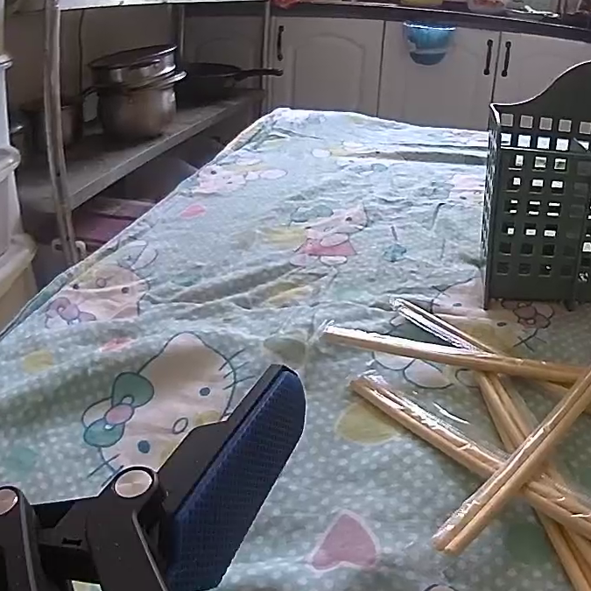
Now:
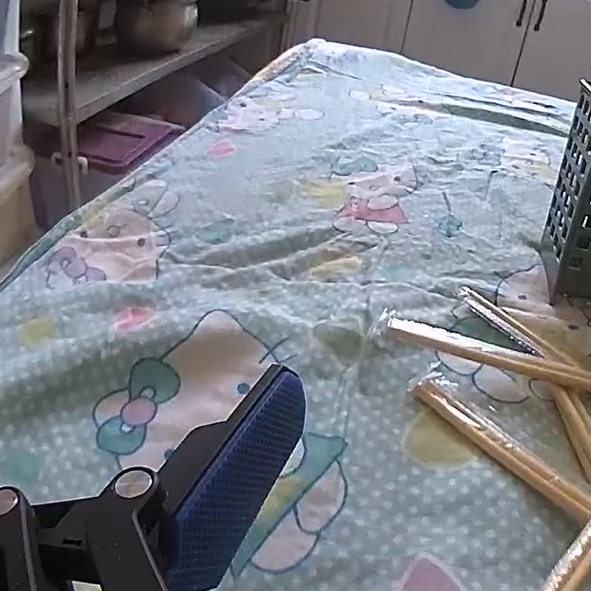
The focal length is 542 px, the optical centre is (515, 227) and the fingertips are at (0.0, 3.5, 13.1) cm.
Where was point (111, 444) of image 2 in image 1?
[95, 439]
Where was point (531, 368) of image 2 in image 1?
[453, 357]
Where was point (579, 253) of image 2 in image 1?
[503, 258]
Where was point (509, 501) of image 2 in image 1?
[424, 466]
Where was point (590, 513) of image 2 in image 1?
[495, 471]
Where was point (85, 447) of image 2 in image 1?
[74, 443]
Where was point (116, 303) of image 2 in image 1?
[104, 336]
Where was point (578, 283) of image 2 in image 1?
[508, 287]
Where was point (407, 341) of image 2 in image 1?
[346, 346]
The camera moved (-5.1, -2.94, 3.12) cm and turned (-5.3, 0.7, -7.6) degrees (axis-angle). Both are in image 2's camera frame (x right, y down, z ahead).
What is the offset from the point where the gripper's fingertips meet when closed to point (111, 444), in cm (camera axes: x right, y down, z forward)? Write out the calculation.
Same point in image 1: (95, 439)
Lens distortion: too large to triangulate
Depth by eye ≈ 15.3 cm
Right of the camera ≈ -15.6 cm
Down from the camera ≈ 8.4 cm
Offset = (right, down, depth) − fingertips = (-15.6, 8.4, 15.3) − (0.0, 3.5, 13.1) = (-15.6, 4.9, 2.2) cm
Would closing now pinch that exact spot? no
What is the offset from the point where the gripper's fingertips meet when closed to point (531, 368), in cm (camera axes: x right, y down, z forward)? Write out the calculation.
Same point in image 1: (453, 357)
Lens distortion: small
Without the rotation = (453, 357) rotated by (5.3, -0.7, 7.6) degrees = (434, 296)
Disparity in x = 434 − 531 = -97 px
Pixels from centre = 434 − 515 = -81 px
Depth = (focal length × move right − pixels from centre × move ahead) / disparity = (542 × (-5.1) − (-81) × 3.12) / (-97) = (-2764.2 − (-252.72)) / (-97) = -2511.48 / (-97) = 25.9 cm
Right of the camera ≈ 0.8 cm
Down from the camera ≈ 6.9 cm
Offset = (right, down, depth) − fingertips = (0.8, 6.9, 25.9) − (0.0, 3.5, 13.1) = (0.8, 3.4, 12.8) cm
Would closing now pinch that exact spot? no
